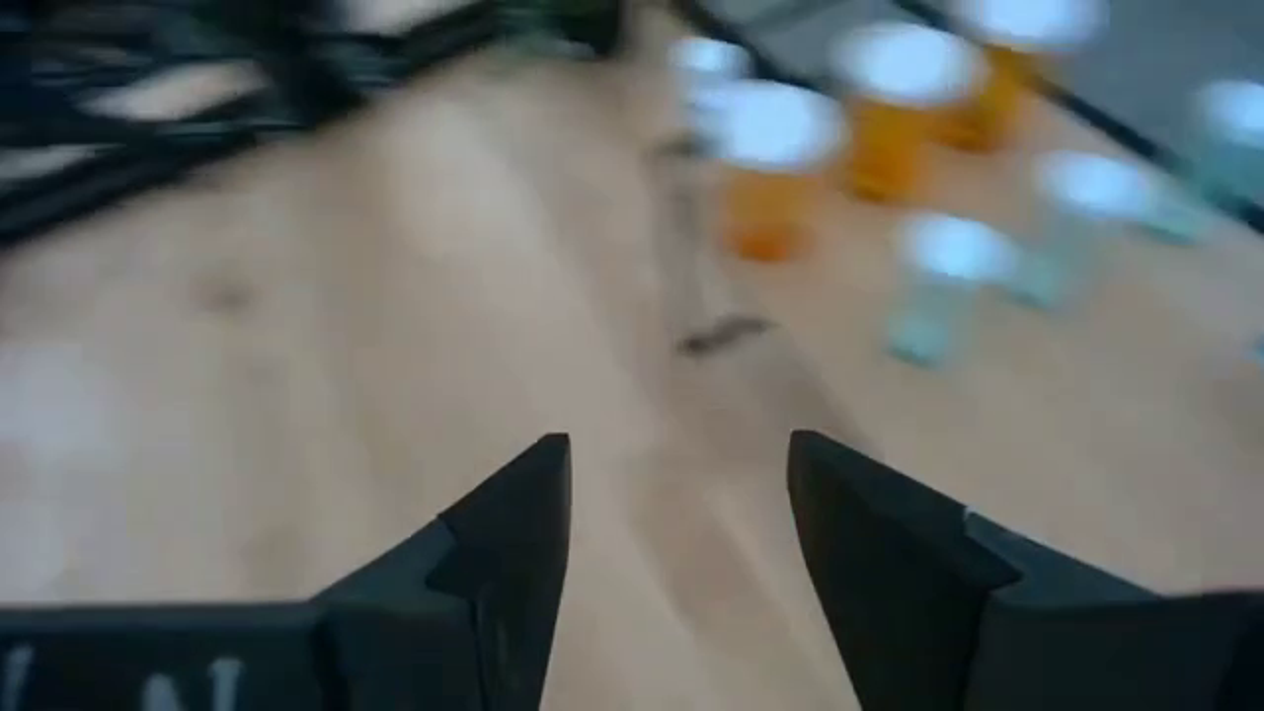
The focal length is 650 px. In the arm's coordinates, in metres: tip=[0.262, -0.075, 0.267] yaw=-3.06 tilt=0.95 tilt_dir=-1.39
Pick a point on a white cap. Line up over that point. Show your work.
White cap: at (783, 131)
Where the gripper would land: (729, 679)
Error right in the image ≈ 0.038 m
Error up in the image ≈ 0.162 m
Image right, in the arm's axes = (cos(yaw), sin(yaw)) = (cos(-3.06), sin(-3.06)) = (-0.997, -0.082)
Image up, in the arm's axes = (-sin(yaw), cos(yaw)) = (0.082, -0.997)
Move = error right × image right + error up × image up = 0.038 × (-0.997, -0.082) + 0.162 × (0.082, -0.997) = (-0.025, -0.165) m
Target = tip + move = (0.262, -0.075) + (-0.025, -0.165) = (0.237, -0.240) m
Distance to move = √((-0.025)² + (-0.165)²) = 0.167 m
Lined up before the move (within 0.02 m)? 0.167 ≥ 0.02, so no
